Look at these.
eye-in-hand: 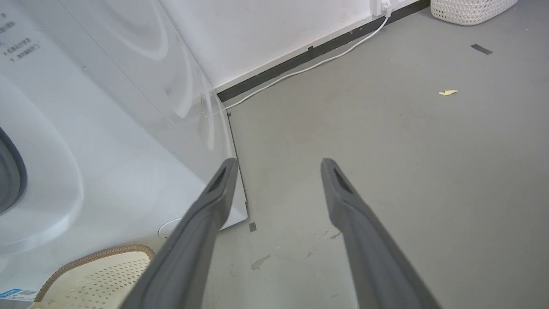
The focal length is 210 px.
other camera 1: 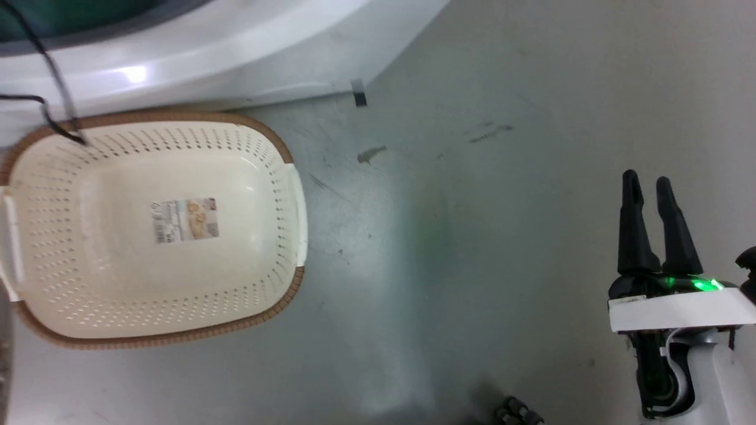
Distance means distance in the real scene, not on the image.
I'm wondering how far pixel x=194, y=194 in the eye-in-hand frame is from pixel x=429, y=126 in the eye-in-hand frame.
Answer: 22.1 in.
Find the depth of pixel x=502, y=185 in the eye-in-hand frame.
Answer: 15.1 in.
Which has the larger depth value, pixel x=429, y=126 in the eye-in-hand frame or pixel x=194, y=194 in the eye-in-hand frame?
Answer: Pixel x=429, y=126 in the eye-in-hand frame.
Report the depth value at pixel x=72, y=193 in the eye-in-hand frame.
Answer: 12.0 in.
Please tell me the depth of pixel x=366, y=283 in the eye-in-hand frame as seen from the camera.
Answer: 2.4 in.
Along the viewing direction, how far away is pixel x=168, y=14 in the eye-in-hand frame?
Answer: 24.0 in.
